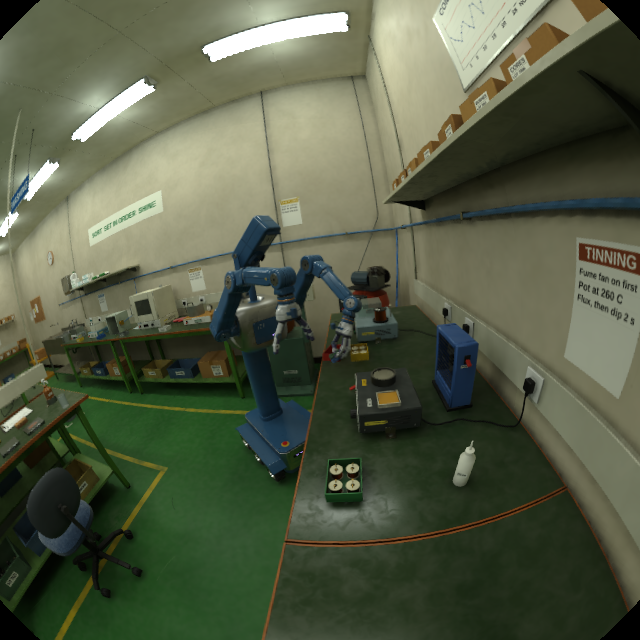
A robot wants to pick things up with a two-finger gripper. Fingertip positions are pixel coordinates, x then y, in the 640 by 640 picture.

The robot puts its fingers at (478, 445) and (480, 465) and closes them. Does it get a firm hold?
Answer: No

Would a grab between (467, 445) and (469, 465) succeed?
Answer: Yes

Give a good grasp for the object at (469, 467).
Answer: [[457, 454], [478, 457]]

